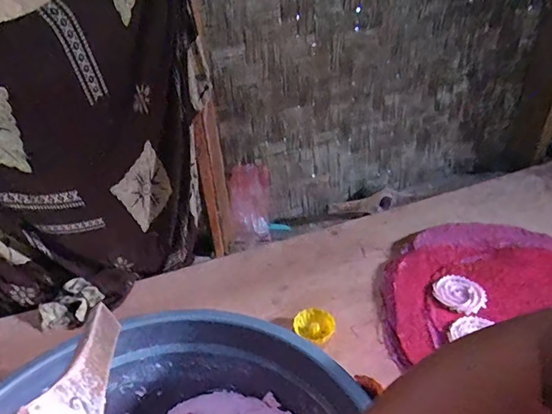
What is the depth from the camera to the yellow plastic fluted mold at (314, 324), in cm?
66.7
